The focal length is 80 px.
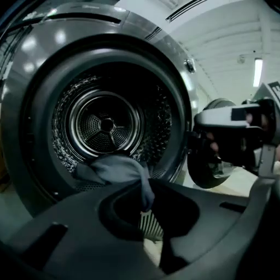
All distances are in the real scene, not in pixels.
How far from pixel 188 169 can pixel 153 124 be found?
389 mm

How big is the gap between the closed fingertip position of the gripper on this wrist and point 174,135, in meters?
0.257

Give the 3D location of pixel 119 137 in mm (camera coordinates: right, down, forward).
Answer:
(-163, -15, 649)

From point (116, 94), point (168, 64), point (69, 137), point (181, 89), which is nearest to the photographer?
point (168, 64)

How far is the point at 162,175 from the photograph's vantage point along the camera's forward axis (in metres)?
0.289

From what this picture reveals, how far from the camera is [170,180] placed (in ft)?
0.965

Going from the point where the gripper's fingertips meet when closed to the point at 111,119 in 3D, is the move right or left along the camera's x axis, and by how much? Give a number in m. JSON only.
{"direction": "left", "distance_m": 0.226}

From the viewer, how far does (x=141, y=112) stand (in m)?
0.638

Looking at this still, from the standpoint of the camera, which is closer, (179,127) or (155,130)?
(179,127)

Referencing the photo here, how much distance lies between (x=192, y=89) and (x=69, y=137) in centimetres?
69.9

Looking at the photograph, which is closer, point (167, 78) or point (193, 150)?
point (167, 78)

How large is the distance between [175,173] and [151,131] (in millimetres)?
371

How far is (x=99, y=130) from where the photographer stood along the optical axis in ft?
1.836

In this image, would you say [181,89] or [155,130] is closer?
[181,89]

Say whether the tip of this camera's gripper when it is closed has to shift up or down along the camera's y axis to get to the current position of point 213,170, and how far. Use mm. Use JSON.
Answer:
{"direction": "down", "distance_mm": 87}

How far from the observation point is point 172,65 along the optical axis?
0.176 metres

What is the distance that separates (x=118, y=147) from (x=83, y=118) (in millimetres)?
335

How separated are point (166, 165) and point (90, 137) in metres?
0.522

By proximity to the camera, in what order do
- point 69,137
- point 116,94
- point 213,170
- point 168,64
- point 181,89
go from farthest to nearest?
point 116,94
point 69,137
point 213,170
point 181,89
point 168,64

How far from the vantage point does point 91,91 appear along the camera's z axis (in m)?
0.445

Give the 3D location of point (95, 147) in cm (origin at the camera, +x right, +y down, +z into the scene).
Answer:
(-32.3, 5.0, 57.0)

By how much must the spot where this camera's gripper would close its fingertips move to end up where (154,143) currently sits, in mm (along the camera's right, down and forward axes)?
(84, -27, 467)

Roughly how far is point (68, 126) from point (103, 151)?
0.967ft

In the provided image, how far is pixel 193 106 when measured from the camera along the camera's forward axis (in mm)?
273

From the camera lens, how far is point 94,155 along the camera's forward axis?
1.808 feet

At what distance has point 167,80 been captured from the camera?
198mm

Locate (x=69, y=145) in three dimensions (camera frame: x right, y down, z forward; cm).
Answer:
(-44.8, 3.4, 44.2)
